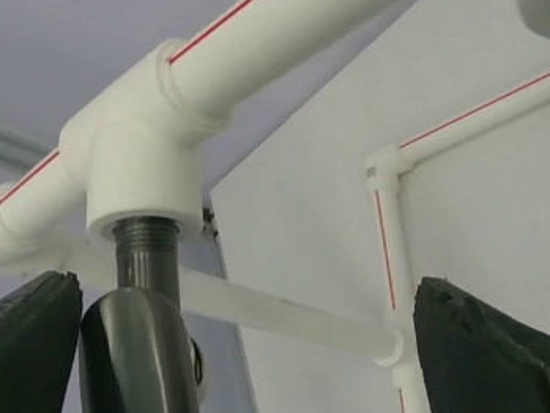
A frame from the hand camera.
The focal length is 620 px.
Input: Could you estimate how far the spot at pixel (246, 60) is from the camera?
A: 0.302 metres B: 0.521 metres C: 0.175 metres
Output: C
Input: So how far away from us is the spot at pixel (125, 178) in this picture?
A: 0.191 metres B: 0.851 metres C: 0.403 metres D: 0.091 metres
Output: A
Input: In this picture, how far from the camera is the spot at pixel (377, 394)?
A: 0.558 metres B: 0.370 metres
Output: A
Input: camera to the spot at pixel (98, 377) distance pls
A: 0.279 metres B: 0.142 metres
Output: B
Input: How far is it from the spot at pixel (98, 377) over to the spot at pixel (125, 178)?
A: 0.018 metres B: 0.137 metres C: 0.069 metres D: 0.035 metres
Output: C
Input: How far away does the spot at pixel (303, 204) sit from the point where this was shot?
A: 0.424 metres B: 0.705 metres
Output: B
